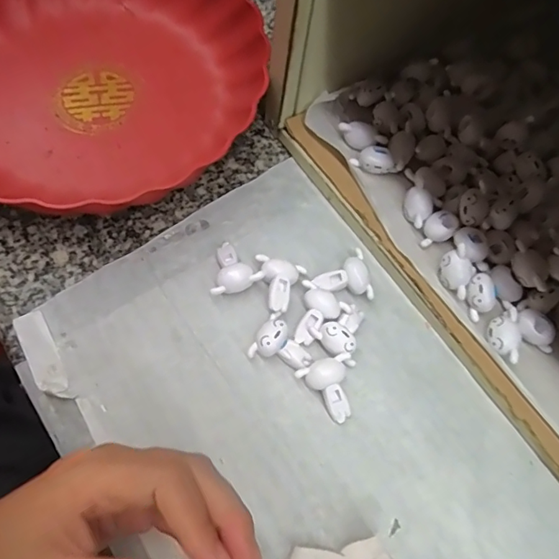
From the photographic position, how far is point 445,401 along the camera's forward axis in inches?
11.46

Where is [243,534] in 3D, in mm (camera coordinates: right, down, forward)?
(-13, 93, 176)

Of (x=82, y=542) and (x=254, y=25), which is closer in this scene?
(x=82, y=542)

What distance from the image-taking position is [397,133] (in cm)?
33.3

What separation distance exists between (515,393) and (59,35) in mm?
426

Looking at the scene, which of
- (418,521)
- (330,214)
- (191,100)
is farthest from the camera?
(191,100)

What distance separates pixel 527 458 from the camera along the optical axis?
281mm

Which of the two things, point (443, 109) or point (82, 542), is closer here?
point (82, 542)

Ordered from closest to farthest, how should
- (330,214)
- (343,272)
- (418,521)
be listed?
(418,521) → (343,272) → (330,214)

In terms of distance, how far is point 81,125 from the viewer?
34.4 centimetres

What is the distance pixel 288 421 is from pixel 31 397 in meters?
0.146

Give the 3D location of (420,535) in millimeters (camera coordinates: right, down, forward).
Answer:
(76, 138, 260)

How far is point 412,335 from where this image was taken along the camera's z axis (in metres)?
0.306

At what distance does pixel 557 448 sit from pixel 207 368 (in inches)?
8.02

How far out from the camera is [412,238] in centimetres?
31.5

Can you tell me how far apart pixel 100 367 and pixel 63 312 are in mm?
43

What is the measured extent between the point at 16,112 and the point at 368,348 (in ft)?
0.966

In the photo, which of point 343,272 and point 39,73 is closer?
point 343,272

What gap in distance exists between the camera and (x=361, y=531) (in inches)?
10.10

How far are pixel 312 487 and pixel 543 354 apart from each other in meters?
0.160

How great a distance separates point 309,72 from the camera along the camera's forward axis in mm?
305

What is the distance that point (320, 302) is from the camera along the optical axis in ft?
0.962

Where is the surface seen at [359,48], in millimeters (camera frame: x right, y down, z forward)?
(51, -148, 307)
